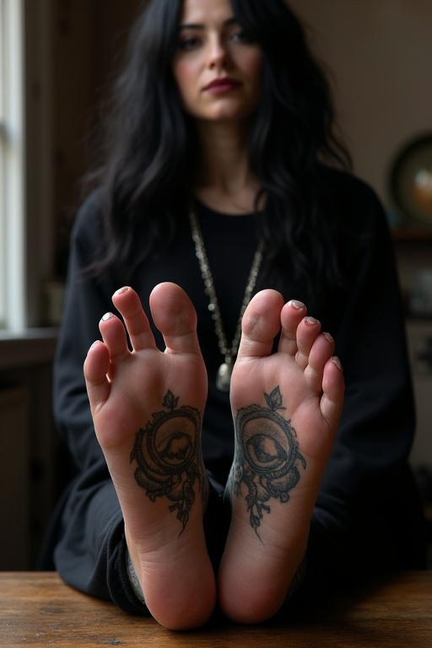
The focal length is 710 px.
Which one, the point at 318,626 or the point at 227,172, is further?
the point at 227,172

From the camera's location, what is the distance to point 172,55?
45.4 inches

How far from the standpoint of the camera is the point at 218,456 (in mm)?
1026

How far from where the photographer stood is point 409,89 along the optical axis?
2.62 m

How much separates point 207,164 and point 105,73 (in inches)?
55.4

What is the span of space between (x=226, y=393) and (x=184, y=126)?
45 centimetres

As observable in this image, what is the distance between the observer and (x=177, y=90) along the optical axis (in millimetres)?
1204

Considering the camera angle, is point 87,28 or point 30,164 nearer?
point 30,164

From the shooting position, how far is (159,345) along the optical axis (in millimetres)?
1126

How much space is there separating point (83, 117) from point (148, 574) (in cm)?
191

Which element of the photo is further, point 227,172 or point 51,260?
point 51,260

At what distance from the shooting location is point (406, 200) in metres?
2.58

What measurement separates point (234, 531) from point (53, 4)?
1.75m

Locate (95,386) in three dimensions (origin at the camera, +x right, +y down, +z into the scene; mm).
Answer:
(-115, 60, 679)

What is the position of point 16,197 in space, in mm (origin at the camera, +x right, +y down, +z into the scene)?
(-499, -316, 1780)

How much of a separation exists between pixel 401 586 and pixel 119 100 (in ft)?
3.13

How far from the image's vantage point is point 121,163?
4.08 ft

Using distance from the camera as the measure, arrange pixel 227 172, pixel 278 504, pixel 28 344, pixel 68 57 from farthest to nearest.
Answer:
pixel 68 57 → pixel 28 344 → pixel 227 172 → pixel 278 504

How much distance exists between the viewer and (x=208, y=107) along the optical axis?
3.68 feet

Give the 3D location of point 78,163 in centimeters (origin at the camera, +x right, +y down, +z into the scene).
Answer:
(-44, -52, 228)

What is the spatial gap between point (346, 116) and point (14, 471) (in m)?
1.75

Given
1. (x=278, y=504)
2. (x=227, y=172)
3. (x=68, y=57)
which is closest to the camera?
(x=278, y=504)

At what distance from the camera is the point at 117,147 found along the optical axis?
4.21 ft
